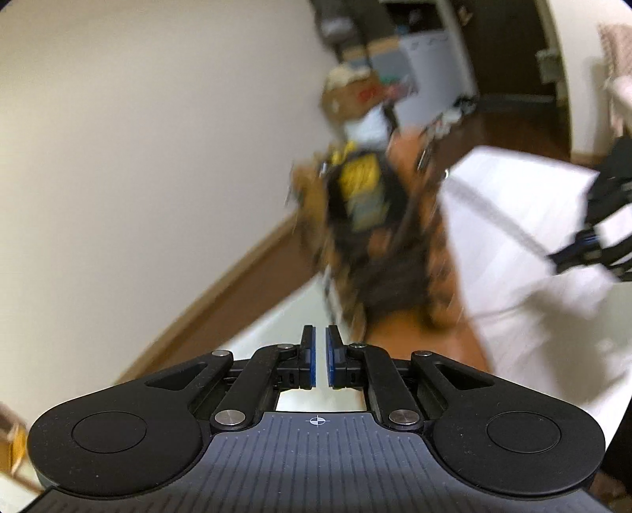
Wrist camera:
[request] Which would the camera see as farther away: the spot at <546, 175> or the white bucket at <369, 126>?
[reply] white bucket at <369, 126>
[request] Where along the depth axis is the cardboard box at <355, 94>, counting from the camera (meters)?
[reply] 1.759
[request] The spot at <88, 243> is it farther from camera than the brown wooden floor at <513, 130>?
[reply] no
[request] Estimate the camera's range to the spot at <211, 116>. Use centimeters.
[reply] 149.5
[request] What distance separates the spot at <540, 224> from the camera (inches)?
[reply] 13.0
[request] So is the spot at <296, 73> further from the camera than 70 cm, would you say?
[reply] yes
